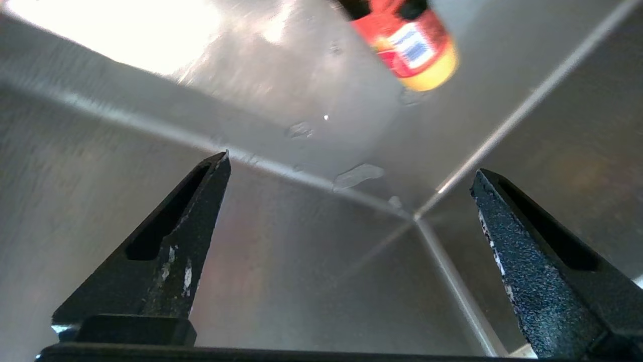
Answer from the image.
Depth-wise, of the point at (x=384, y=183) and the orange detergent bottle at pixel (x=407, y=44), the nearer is the orange detergent bottle at pixel (x=407, y=44).
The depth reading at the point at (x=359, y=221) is 0.384 meters.
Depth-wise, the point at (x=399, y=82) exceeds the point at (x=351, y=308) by 0.060 meters.
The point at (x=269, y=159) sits 0.343 meters from the camera.
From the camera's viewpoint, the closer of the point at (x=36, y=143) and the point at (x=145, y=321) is the point at (x=145, y=321).
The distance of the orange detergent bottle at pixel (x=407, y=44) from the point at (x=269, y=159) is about 0.171 meters.
